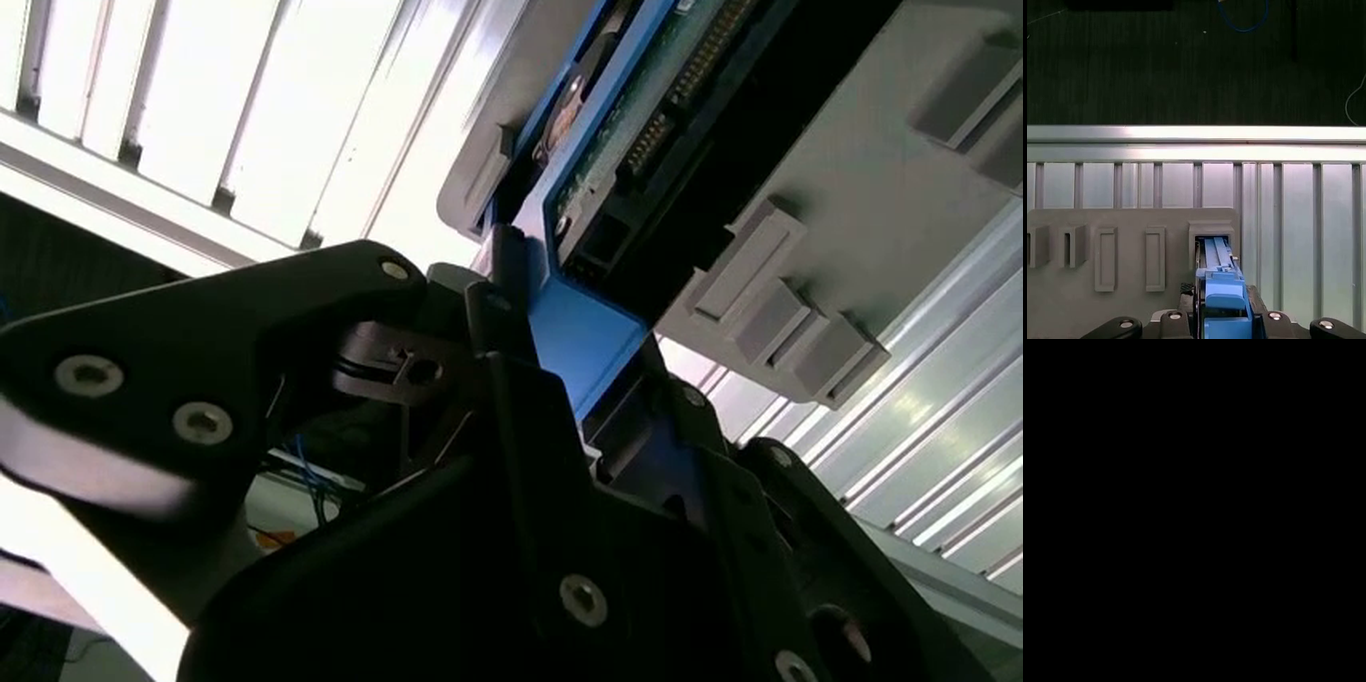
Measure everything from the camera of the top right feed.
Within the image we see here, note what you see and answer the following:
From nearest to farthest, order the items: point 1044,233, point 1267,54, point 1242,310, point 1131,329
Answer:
point 1131,329
point 1242,310
point 1044,233
point 1267,54

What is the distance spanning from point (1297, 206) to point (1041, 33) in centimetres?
126.9

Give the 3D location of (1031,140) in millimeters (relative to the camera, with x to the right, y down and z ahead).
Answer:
(-165, -29, 280)

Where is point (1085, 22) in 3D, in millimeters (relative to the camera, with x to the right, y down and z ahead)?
(-451, -594, 1137)

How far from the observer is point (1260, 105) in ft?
3.644

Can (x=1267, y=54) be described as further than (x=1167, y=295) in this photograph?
Yes

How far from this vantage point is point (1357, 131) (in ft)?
0.904

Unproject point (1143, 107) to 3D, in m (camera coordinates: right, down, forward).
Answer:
(-0.210, -0.246, 1.121)

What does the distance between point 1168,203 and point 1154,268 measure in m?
0.062

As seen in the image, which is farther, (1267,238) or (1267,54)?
(1267,54)

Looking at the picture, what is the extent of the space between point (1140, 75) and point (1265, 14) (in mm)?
564

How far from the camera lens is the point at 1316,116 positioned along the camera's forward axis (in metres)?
1.105

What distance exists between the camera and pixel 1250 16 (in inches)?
44.29

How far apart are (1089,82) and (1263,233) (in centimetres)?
107.0

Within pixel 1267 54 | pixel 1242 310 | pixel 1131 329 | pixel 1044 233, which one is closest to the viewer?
pixel 1131 329

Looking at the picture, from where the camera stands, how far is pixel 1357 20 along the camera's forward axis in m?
1.117

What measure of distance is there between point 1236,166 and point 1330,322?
0.187 meters

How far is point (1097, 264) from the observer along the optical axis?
0.850 feet

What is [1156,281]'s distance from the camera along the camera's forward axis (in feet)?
0.843

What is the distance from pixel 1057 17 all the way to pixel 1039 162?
113.0 centimetres

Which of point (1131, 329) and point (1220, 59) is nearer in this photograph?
point (1131, 329)

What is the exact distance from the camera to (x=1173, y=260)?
0.264m

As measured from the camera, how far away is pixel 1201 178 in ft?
0.914
